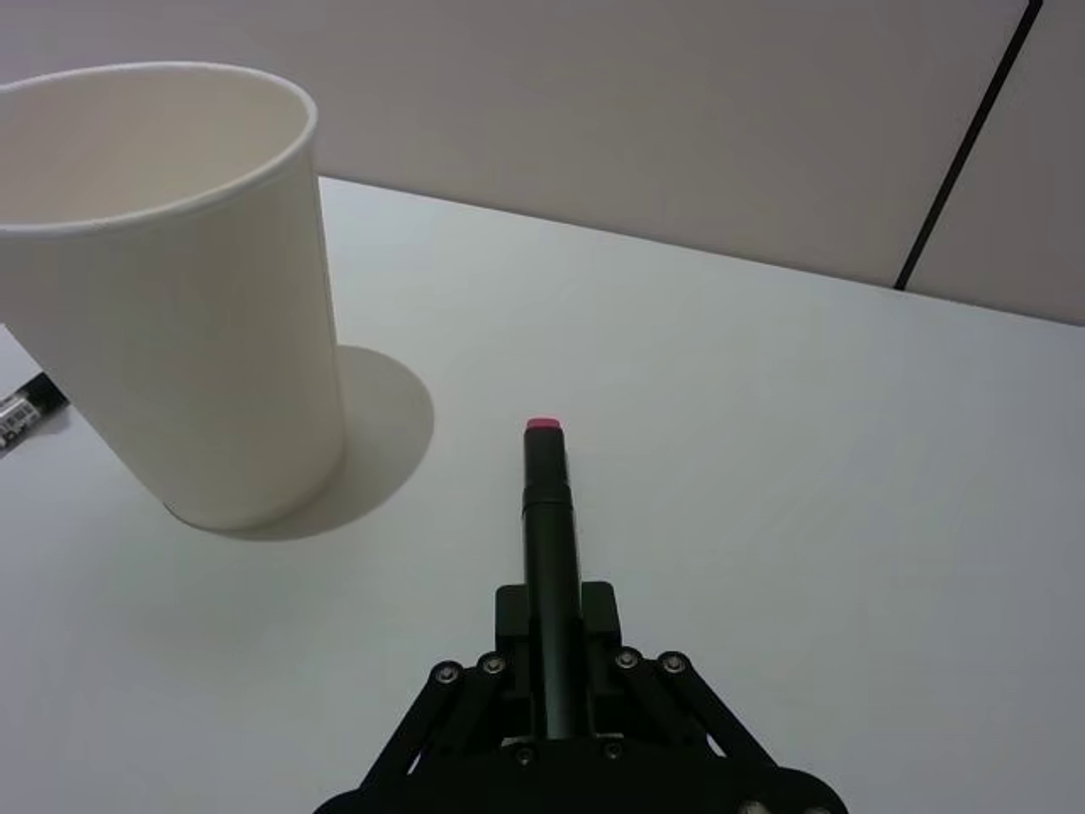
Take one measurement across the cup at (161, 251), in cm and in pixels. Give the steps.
Real size ≈ 13.3 cm
Endpoints: (145, 65), (185, 521)
Size in the image = √((185 - 145)² + (521 - 65)²) = 458 px
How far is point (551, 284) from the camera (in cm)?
31.2
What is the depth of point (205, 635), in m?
0.20
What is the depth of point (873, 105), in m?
0.26
